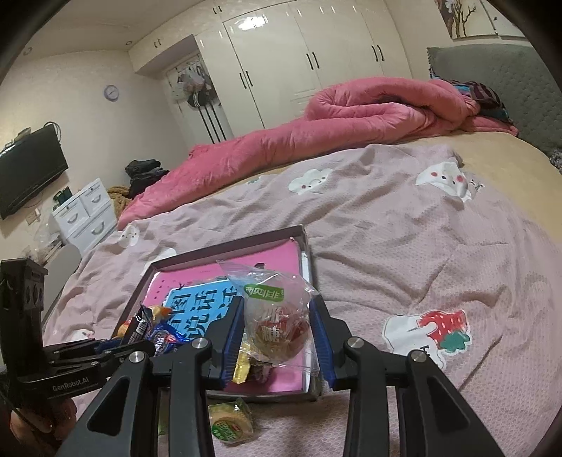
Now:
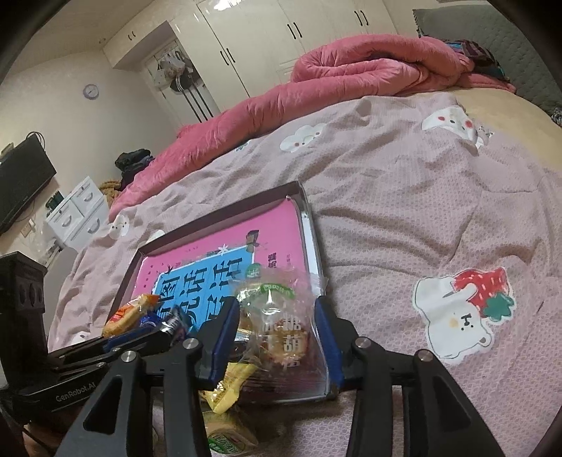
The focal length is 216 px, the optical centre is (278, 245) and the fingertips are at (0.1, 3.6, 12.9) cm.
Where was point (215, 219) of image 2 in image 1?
[226, 248]
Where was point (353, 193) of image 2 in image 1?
[346, 242]
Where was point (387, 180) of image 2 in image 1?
[376, 233]
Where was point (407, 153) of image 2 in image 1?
[397, 208]
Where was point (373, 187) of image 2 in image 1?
[363, 238]
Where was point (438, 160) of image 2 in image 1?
[423, 216]
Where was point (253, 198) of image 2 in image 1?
[261, 236]
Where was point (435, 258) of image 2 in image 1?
[407, 300]
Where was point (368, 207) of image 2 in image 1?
[357, 255]
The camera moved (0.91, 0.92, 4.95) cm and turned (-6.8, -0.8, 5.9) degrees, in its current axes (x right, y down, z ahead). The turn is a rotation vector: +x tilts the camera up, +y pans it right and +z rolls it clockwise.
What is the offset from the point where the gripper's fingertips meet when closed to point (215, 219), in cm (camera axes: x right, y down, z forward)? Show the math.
In image 1: (226, 248)
Lens distortion: too large to triangulate
Depth ≈ 28.9 cm
Right of the camera ≈ -8.7 cm
Down from the camera ≈ -3.7 cm
From the fingertips = (right, down, depth) - fingertips = (-8.7, -3.7, 28.9) - (0.1, 3.6, 12.9) = (-8.8, -7.3, 16.0) cm
Between the fingers? no
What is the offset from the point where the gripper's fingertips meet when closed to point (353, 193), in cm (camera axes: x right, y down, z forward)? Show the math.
In image 1: (346, 242)
Lens distortion: too large to triangulate
Depth ≈ 20.5 cm
Right of the camera ≈ 7.6 cm
Down from the camera ≈ -5.3 cm
From the fingertips = (right, down, depth) - fingertips = (7.6, -5.3, 20.5) - (0.1, 3.6, 12.9) = (7.5, -8.9, 7.6) cm
Between the fingers? no
